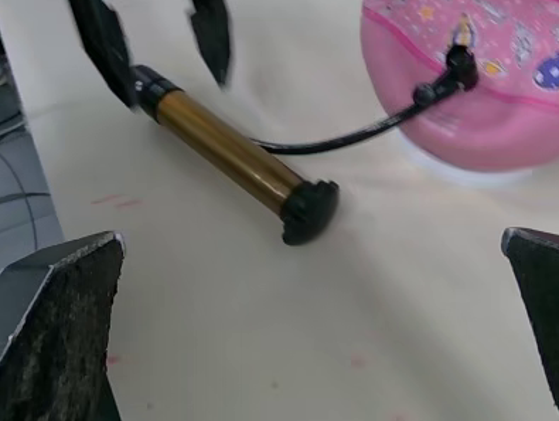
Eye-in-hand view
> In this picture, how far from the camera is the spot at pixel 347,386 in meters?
~0.276 m
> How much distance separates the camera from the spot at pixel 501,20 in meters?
~0.312 m
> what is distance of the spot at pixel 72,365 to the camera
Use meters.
~0.076 m
